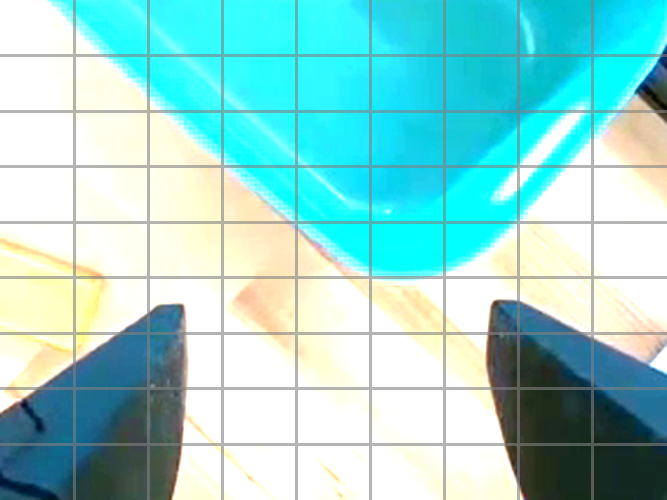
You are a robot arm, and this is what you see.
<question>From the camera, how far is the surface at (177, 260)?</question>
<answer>321 millimeters.</answer>
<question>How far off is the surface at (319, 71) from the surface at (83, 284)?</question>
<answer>130 millimeters.</answer>
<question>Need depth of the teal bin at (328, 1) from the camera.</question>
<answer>314 millimeters.</answer>
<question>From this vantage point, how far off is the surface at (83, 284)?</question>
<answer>302 millimeters.</answer>
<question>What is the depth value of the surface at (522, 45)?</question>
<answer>320 millimeters.</answer>
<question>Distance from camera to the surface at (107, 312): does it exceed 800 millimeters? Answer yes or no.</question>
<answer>No.</answer>
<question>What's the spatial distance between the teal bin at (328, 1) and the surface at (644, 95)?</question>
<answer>141 millimeters.</answer>
